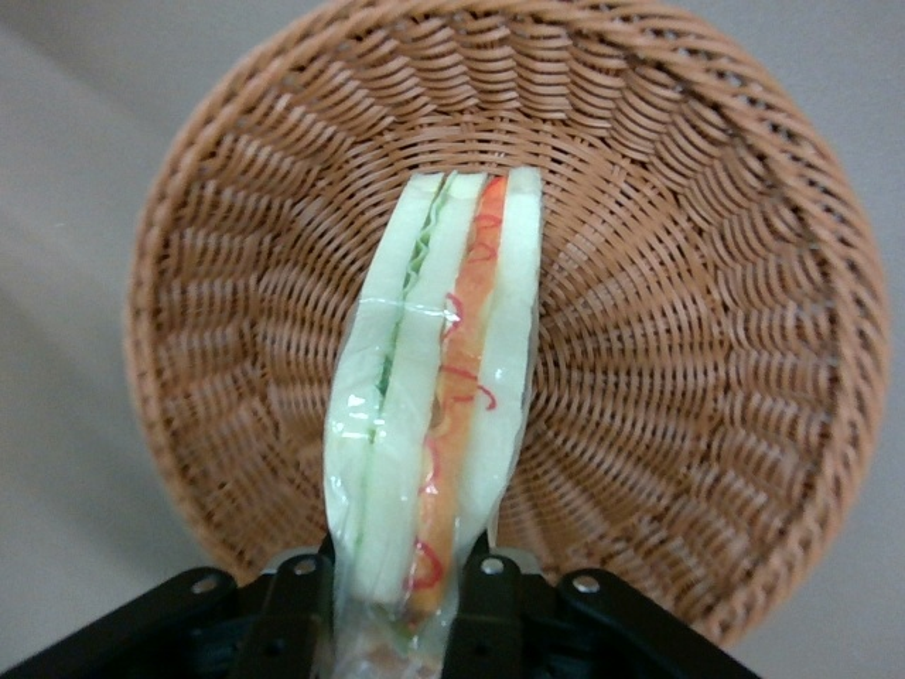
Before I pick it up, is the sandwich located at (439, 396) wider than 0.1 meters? no
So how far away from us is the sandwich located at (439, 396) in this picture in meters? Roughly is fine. 0.14 meters
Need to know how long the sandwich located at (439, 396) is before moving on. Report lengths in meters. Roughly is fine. 0.13 meters
